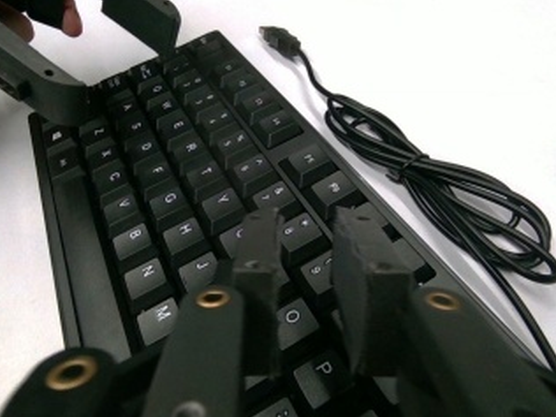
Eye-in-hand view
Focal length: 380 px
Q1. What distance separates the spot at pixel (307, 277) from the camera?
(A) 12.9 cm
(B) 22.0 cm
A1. (A) 12.9 cm

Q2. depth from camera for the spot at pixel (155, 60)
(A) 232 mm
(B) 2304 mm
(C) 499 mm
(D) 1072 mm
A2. (A) 232 mm

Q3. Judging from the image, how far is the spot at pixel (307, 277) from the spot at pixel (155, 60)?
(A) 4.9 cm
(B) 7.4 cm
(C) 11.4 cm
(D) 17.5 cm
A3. (D) 17.5 cm

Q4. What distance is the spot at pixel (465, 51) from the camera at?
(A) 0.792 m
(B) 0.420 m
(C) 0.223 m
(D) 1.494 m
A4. (C) 0.223 m

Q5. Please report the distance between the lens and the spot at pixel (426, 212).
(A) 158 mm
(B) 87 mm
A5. (A) 158 mm

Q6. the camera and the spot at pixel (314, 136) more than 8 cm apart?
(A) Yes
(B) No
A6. (A) Yes

